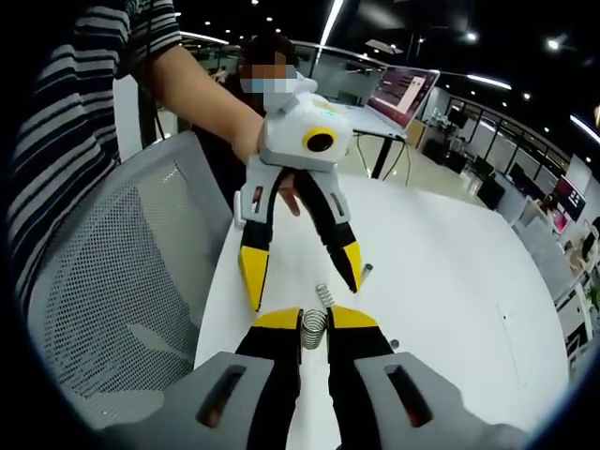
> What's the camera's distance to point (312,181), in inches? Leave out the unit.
7.5
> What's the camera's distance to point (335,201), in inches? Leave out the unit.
7.7
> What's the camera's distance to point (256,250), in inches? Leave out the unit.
5.8
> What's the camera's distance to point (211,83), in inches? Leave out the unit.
7.4
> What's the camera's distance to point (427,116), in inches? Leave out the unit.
161.3
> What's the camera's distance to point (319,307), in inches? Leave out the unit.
9.6
